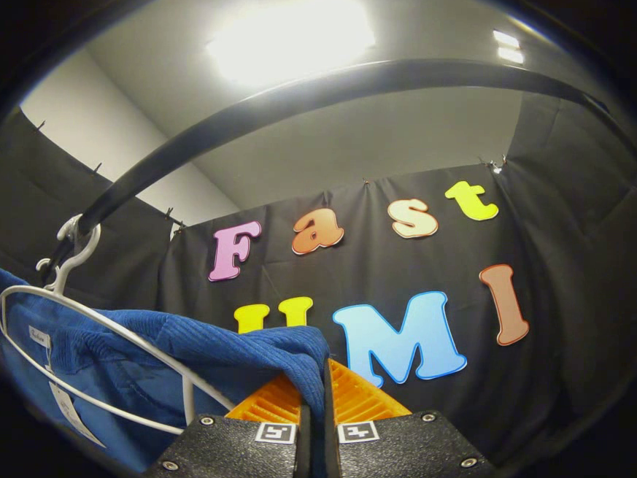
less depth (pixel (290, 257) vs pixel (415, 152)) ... Pixel (290, 257)
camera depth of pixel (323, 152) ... 7.5 feet
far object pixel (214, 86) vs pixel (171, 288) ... Pixel (214, 86)
